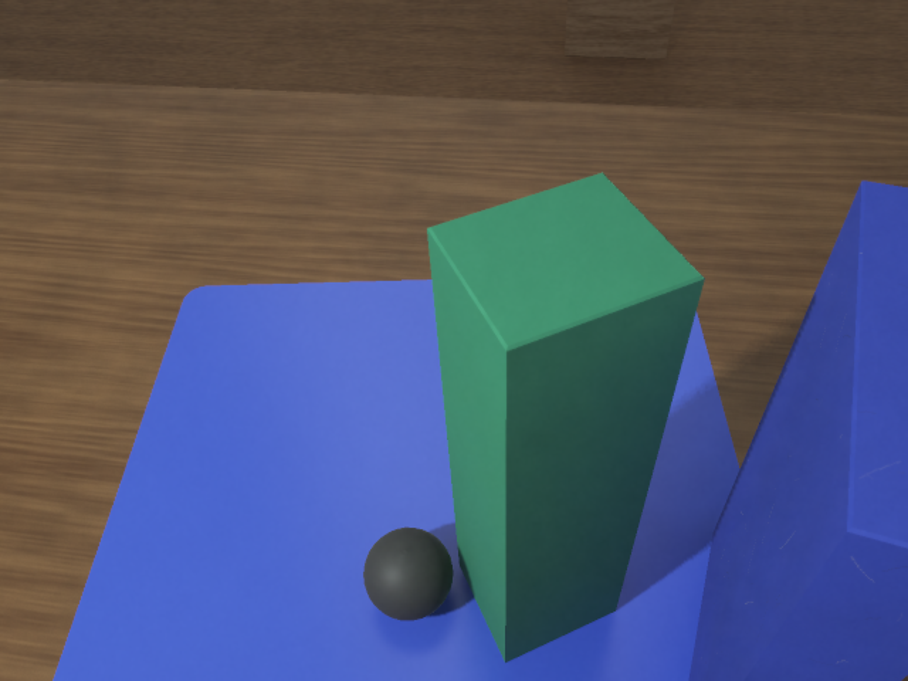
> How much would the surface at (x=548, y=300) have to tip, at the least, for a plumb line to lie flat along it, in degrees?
90°
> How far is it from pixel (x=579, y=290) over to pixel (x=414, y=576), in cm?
19.3 cm
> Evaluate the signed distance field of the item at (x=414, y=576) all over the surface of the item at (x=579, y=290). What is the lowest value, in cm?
0.6 cm
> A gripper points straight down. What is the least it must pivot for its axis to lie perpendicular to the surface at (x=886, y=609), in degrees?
90°
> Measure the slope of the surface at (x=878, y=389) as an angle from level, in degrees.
0°
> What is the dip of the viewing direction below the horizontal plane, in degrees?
48°
